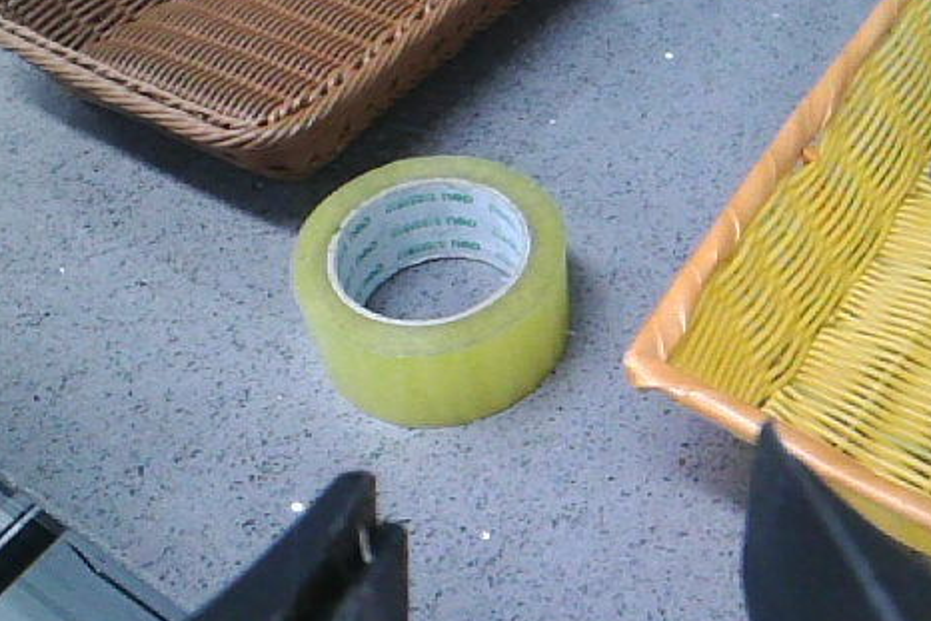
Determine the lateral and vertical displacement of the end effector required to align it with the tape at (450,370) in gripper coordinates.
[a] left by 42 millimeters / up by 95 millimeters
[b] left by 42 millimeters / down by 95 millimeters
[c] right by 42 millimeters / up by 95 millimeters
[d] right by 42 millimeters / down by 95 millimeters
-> b
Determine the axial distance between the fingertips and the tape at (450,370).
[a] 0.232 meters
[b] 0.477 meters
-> a
